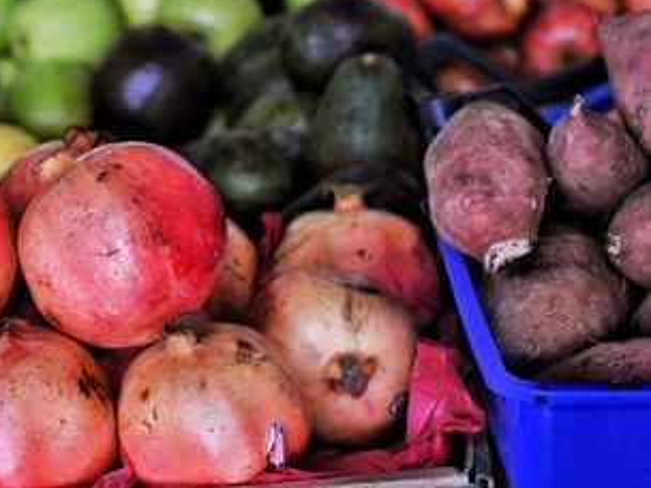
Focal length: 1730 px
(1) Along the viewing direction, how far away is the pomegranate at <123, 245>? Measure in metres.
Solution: 0.791 m or so.
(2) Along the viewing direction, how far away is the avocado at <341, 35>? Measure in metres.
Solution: 1.121 m or so.
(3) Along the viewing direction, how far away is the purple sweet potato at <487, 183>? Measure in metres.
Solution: 0.837 m or so.
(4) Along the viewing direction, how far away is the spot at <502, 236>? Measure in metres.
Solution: 0.831 m or so.
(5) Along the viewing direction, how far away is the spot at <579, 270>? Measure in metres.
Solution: 0.820 m or so.
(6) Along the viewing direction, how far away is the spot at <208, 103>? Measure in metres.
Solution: 1.220 m or so.
